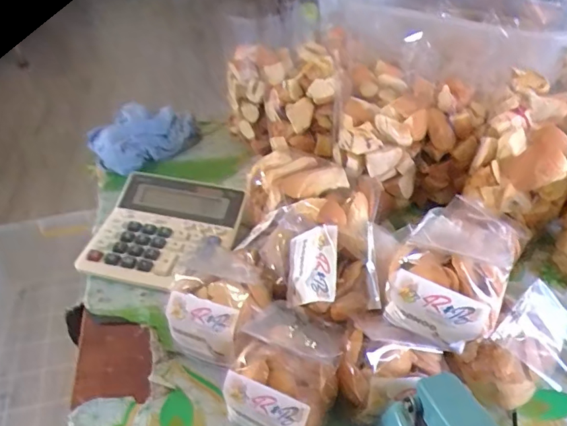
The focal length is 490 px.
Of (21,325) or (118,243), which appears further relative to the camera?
(21,325)

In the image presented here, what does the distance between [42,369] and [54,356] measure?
44 millimetres

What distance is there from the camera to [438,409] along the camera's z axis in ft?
1.111

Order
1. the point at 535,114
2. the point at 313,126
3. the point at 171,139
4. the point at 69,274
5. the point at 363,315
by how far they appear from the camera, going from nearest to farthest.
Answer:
the point at 363,315 < the point at 535,114 < the point at 313,126 < the point at 171,139 < the point at 69,274

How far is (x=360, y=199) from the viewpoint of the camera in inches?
21.81

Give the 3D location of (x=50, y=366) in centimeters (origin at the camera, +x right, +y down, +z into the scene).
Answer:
(-54.2, 35.7, 114.3)

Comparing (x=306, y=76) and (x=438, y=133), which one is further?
(x=306, y=76)

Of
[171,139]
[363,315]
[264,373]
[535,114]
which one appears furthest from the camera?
[171,139]

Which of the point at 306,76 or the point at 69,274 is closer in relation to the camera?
the point at 306,76

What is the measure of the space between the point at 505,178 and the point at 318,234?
238 millimetres

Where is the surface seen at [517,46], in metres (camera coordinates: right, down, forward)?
(0.294, -0.210, 0.617)

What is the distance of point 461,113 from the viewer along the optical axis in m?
0.581

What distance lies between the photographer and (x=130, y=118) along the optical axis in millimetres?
739

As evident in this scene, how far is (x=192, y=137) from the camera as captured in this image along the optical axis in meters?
0.788

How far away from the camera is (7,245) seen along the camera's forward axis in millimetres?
1333

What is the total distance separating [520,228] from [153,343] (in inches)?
16.73

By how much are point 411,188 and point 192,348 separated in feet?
1.100

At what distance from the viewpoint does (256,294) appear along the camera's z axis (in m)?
0.461

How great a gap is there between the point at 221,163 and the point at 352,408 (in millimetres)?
422

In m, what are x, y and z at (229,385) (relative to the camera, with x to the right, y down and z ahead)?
(-0.042, 0.137, 0.389)

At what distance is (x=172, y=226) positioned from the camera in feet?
1.978

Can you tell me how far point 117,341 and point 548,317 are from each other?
0.407 m

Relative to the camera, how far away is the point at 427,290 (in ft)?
1.233
